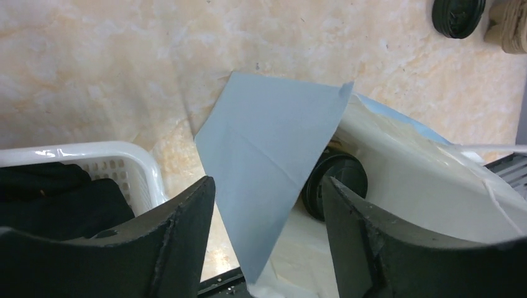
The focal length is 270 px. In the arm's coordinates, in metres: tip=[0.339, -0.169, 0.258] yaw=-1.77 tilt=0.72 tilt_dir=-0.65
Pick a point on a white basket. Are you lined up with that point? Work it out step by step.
White basket: pixel (123, 167)
Going straight down, the gripper lands at: (206, 125)
Gap right in the image ≈ -0.106 m
Gap up in the image ≈ -0.049 m
Image right, in the arm's axes = (cos(yaw), sin(yaw)) = (cos(-1.77), sin(-1.77)) = (-0.198, -0.980)
Image up, in the arm's axes = (-sin(yaw), cos(yaw)) = (0.980, -0.198)
Move = gap right × image right + gap up × image up = -0.106 × (-0.198, -0.980) + (-0.049) × (0.980, -0.198) = (-0.027, 0.114) m
Goal = tip + move = (0.339, -0.169) + (-0.027, 0.114) = (0.312, -0.055) m
Length of the move = √((-0.027)² + 0.114²) = 0.117 m
Lined up (within 0.02 m)? 0.117 ≥ 0.02, so no
